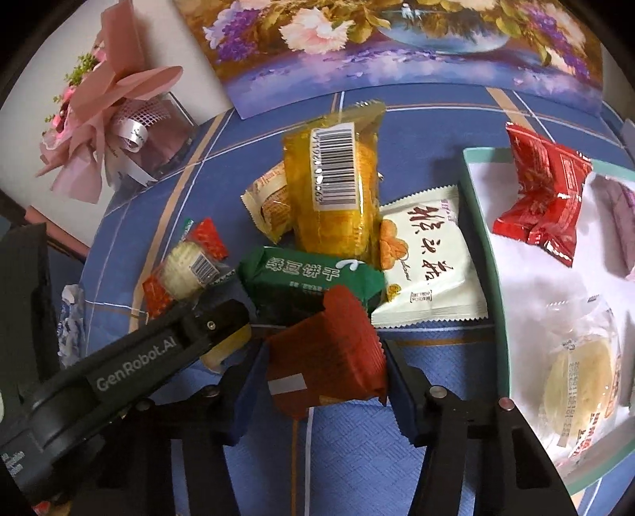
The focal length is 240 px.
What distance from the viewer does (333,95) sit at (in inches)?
9.87

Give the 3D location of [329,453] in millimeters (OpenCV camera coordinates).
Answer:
(5, 106, 121)

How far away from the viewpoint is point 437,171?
16.4 centimetres

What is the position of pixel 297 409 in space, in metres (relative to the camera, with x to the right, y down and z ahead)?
(-0.013, 0.070, 0.118)

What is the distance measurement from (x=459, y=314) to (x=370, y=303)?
0.166 ft

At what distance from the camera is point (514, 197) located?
0.421 feet

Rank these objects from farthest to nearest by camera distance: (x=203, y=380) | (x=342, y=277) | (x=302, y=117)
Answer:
(x=302, y=117) > (x=203, y=380) > (x=342, y=277)

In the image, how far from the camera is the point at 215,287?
0.194 m

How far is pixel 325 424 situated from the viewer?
0.424 ft

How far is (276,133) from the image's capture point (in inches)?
9.94

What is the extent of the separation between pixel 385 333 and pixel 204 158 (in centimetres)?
33.6

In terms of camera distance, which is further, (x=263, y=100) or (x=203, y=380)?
(x=263, y=100)

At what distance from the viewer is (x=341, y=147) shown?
0.114m

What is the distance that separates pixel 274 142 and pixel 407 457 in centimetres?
31.4

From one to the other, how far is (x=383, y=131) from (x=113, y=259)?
0.448 metres

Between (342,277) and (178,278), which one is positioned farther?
(178,278)

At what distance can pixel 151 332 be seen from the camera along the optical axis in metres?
0.067

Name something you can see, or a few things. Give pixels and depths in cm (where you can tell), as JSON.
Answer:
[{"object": "teal-rimmed tray", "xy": [482, 222], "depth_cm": 11.2}, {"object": "red snack", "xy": [543, 198]}, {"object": "pink bouquet", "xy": [111, 115]}, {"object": "red-brown packet", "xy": [329, 341], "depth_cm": 10.0}, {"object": "wrapped pastry", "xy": [579, 369]}, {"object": "yellow barcoded packet", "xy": [333, 191], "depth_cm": 12.2}]
